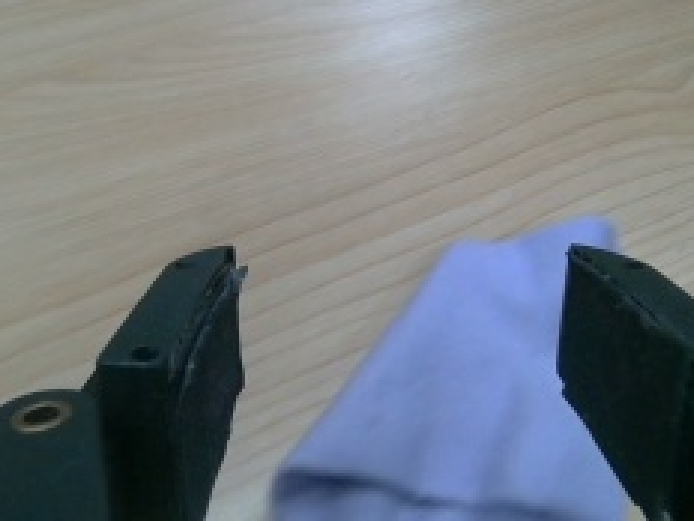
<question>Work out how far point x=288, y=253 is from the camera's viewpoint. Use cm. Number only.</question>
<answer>20.8</answer>
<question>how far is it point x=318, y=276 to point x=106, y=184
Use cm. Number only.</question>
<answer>8.2</answer>
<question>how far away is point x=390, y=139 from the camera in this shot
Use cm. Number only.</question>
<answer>23.9</answer>
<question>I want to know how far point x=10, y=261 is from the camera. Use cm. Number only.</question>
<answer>20.2</answer>
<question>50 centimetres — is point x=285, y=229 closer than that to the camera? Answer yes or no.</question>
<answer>Yes.</answer>
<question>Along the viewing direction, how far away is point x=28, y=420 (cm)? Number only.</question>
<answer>6.7</answer>
